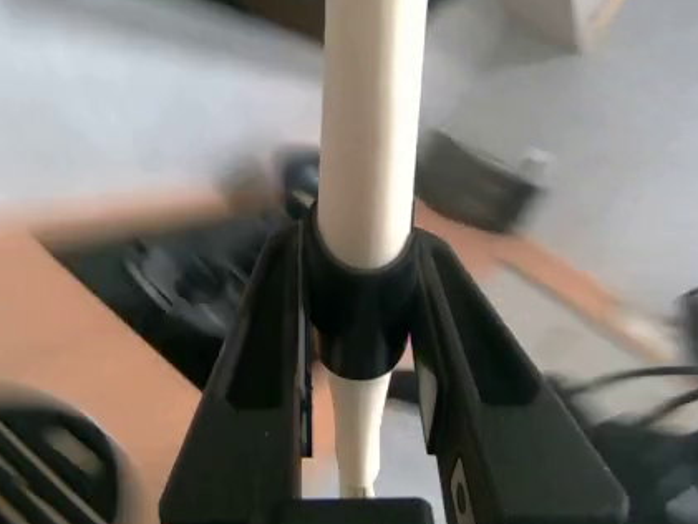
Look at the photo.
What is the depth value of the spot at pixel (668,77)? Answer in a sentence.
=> It's 1.6 metres away.
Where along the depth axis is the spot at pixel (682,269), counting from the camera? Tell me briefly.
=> Somewhere near 1.6 metres.
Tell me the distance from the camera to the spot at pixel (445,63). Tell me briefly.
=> Depth: 1.7 metres.
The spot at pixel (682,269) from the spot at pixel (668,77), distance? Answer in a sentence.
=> I get 0.6 metres.
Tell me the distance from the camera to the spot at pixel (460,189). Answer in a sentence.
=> The camera is 1.7 metres from the spot at pixel (460,189).
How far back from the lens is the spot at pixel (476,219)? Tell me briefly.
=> About 1.7 metres.
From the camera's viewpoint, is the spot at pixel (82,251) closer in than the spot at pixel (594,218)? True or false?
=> true
